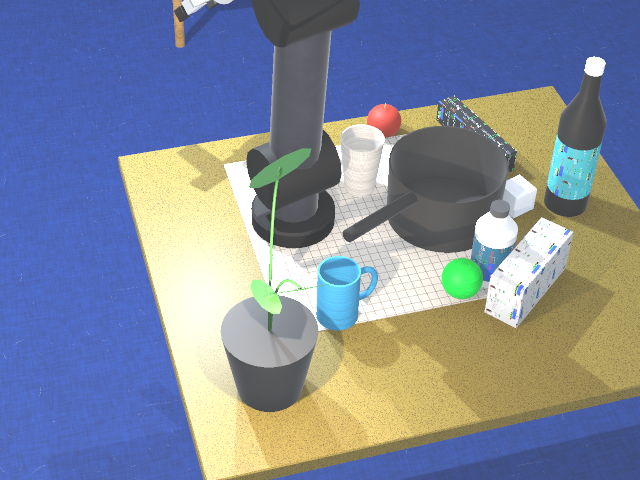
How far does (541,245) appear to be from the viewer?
6.545ft

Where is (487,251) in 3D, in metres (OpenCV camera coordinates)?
(0.266, 0.018, 1.986)

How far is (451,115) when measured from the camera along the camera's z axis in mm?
2303

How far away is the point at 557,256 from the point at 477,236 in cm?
13.5

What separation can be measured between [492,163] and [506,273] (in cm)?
27.4

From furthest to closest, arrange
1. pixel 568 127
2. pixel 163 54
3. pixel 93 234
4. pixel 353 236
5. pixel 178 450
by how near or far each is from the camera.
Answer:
pixel 163 54 → pixel 93 234 → pixel 178 450 → pixel 568 127 → pixel 353 236

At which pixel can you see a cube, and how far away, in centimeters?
[519,195], 214.0 centimeters

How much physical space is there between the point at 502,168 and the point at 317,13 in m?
0.51

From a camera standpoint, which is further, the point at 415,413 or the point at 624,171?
the point at 624,171

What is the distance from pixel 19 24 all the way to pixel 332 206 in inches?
80.47

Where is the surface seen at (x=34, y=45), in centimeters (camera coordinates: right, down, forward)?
(-85.9, -58.5, 375.4)

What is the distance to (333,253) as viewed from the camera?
6.857ft

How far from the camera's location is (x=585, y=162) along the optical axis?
6.849 feet

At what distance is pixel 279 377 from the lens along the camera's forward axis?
5.807 feet

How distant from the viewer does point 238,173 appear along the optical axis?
2.23m

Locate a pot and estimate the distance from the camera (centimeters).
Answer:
(439, 177), 223.1 centimeters

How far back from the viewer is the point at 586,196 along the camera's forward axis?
215.3 centimetres

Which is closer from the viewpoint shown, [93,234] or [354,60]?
[93,234]

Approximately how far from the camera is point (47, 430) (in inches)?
107.19
